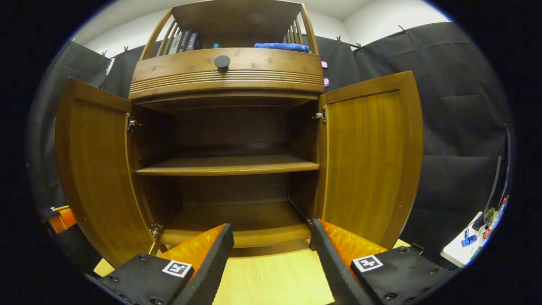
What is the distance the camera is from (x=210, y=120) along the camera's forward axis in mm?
785

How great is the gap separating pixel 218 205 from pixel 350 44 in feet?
6.178

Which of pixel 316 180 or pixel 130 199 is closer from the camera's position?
pixel 130 199

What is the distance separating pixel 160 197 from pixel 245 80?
0.588 m

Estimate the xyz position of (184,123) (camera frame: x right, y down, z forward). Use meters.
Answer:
(-0.445, -0.169, 0.755)

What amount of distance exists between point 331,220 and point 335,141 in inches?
10.65

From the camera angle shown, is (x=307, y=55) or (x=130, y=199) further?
(x=307, y=55)

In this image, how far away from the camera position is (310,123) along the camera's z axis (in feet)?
1.849

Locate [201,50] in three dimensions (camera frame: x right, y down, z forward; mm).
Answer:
(-202, -344, 369)

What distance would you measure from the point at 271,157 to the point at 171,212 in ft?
1.813

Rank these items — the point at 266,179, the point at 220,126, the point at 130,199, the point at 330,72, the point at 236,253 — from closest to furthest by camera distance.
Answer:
the point at 130,199
the point at 236,253
the point at 220,126
the point at 266,179
the point at 330,72

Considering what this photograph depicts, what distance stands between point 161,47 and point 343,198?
2.902 feet

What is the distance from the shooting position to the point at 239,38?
759 mm

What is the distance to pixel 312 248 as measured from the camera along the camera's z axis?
21.69 inches

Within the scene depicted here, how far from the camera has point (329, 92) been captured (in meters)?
0.421

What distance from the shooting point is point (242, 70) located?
0.400 metres

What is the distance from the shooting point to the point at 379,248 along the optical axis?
0.073 meters

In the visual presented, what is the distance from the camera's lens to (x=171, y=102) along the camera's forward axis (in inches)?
17.30

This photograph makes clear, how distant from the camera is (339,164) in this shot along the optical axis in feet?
1.366

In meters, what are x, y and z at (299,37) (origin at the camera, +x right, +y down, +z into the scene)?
(0.136, -0.594, 0.577)

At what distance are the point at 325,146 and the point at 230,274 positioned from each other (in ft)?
1.903

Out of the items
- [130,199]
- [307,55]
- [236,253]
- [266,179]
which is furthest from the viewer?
[266,179]

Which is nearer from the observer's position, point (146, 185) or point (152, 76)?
point (152, 76)
